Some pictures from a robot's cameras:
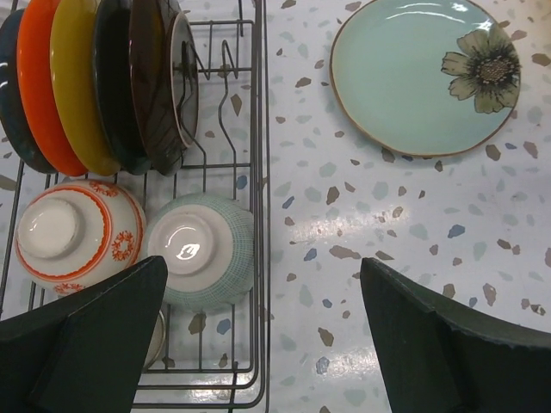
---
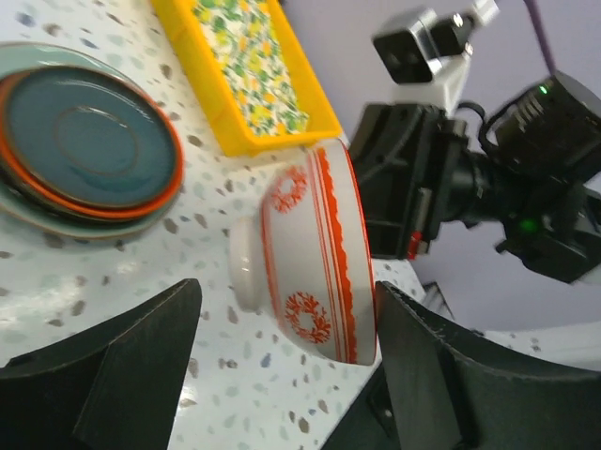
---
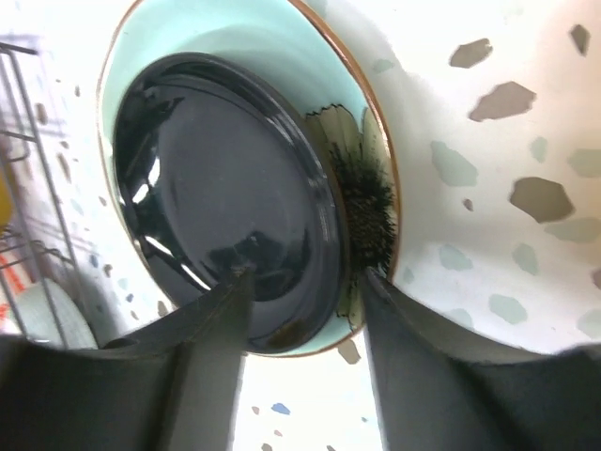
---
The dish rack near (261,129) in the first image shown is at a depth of 35.9 cm.
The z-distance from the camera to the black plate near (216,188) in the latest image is 19.0 cm.
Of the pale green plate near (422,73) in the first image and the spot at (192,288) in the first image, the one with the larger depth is the pale green plate near (422,73) in the first image.
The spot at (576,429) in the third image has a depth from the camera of 3.5 cm.
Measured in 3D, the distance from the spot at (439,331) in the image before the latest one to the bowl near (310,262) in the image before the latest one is 5.7 cm.
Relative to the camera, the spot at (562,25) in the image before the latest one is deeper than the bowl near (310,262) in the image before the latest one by 46.9 cm.
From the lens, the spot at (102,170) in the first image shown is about 28.0 cm away.
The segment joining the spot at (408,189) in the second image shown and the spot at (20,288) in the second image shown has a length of 29.6 cm.
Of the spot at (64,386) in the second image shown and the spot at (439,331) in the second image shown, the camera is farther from the spot at (439,331) in the second image shown.
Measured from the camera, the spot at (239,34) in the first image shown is 39.2 cm away.
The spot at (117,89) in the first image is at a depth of 24.2 cm.
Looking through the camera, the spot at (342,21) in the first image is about 39.2 cm away.
